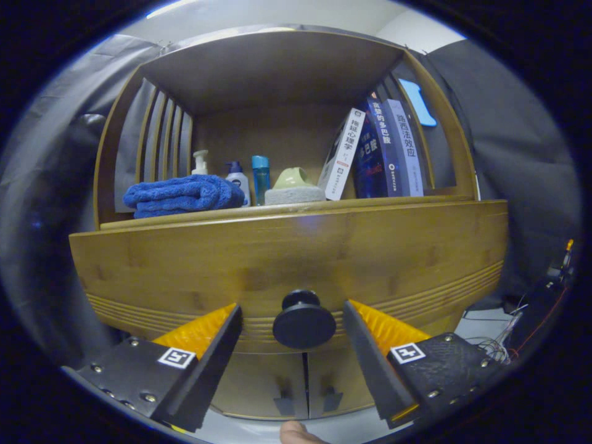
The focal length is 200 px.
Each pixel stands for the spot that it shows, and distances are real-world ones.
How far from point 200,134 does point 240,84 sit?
22.5 centimetres

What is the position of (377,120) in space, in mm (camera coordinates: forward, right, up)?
(363, 179, 255)

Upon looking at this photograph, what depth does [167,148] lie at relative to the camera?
0.37 metres

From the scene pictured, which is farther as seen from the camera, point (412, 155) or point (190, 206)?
point (412, 155)

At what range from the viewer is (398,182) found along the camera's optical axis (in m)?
0.36

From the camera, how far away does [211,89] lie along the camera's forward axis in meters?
0.38

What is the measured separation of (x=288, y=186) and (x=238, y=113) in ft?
1.54

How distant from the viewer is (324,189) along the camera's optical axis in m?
0.40

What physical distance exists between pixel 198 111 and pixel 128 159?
1.029 ft

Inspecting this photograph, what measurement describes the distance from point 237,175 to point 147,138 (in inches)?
9.74

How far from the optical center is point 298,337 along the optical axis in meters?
0.12

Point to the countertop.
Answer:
(287,206)

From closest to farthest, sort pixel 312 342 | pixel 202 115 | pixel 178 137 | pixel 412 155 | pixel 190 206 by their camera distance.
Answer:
1. pixel 312 342
2. pixel 190 206
3. pixel 412 155
4. pixel 178 137
5. pixel 202 115

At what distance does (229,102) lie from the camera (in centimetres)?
47.7

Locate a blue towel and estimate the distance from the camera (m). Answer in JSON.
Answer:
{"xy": [181, 194], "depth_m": 0.242}

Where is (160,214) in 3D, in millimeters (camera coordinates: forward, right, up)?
(242, -193, 15)

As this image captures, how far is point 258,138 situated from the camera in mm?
539

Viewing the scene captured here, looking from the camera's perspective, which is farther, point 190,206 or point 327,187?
point 327,187

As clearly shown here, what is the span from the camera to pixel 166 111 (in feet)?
1.12

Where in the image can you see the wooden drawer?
[287,253]
